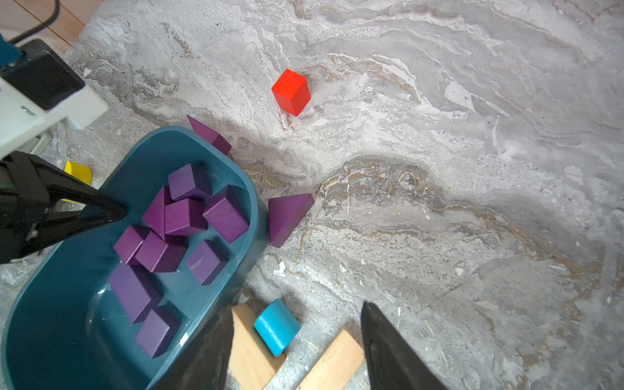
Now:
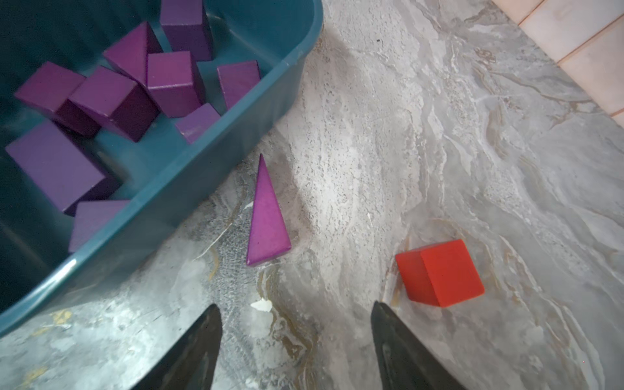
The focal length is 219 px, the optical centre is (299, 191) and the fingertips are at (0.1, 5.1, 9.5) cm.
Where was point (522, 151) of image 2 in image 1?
[319, 6]
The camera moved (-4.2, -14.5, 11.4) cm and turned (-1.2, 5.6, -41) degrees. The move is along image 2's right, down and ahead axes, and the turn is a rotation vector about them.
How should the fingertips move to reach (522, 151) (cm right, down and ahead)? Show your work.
Same point in image 1: (319, 6)
Lens distortion: small, but non-square pixels can throw off triangulation
Depth ≈ 19.0 cm
Right of the camera ≈ 19.5 cm
Down from the camera ≈ -3.3 cm
From the fingertips = (right, down, depth) - fingertips = (19.5, -3.3, 19.0) - (0.1, 5.1, 9.5) = (19.4, -8.4, 9.5) cm
If I closed now, would that point be between the fingertips? no
